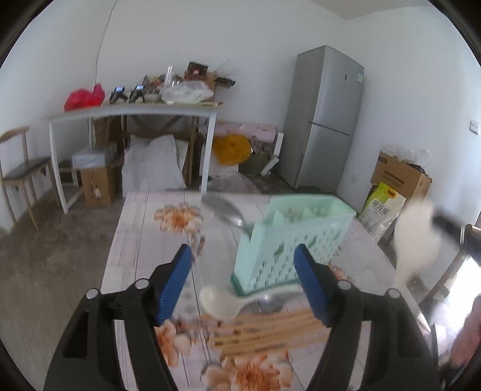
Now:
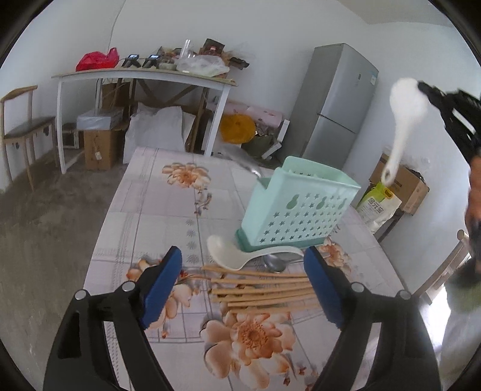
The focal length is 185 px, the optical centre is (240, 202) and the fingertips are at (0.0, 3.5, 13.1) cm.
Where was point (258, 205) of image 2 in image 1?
[245, 256]
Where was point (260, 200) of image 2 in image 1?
[246, 252]
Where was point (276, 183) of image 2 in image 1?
[257, 239]
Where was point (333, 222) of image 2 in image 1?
[331, 251]
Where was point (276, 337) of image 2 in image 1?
[273, 376]
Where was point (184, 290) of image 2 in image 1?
[183, 341]
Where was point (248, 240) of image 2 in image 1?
[241, 286]
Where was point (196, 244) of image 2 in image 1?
[192, 293]
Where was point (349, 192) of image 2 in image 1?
[343, 223]
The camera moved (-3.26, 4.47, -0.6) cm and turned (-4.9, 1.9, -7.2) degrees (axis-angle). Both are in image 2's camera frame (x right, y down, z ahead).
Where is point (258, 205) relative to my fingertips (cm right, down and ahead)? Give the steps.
Match in image 1: (245, 256)
Lens distortion: small
Corrected for the turn = (245, 256) rotated by (4.9, -1.9, 7.2) degrees = (233, 239)
Parallax in y = 239 - 205 = 34 px
Pixels from centre = 239 - 202 = 37 px
Depth = (focal length · move down - pixels from centre · move ahead) / parallax = (185 · 4.47 - 37 · (-0.6)) / 34 = (826.95 - (-22.2)) / 34 = 849.15 / 34 = 25.0 cm
Right of the camera = (x - centre x) · depth / focal length = (258 - 240) · 25.0 / 185 = 2.4 cm
Down from the camera = (y - centre y) · depth / focal length = (205 - 202) · 25.0 / 185 = 0.4 cm
Offset = (right, down, depth) - fingertips = (2.4, 0.4, 25.0) - (0.0, 3.5, 13.1) = (2.4, -3.1, 11.9) cm
Between the fingers? no
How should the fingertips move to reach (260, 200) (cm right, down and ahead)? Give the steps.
Match in image 1: (246, 252)
Lens distortion: small
Corrected for the turn = (246, 252) rotated by (4.9, -1.9, 7.2) degrees = (235, 235)
Parallax in y = 235 - 200 = 35 px
Pixels from centre = 235 - 202 = 33 px
Depth = (focal length · move down - pixels from centre · move ahead) / parallax = (185 · 4.47 - 33 · (-0.6)) / 35 = (826.95 - (-19.8)) / 35 = 846.75 / 35 = 24.2 cm
Right of the camera = (x - centre x) · depth / focal length = (260 - 240) · 24.2 / 185 = 2.6 cm
Down from the camera = (y - centre y) · depth / focal length = (200 - 202) · 24.2 / 185 = -0.3 cm
Offset = (right, down, depth) - fingertips = (2.6, -0.3, 24.2) - (0.0, 3.5, 13.1) = (2.6, -3.8, 11.1) cm
Between the fingers? no
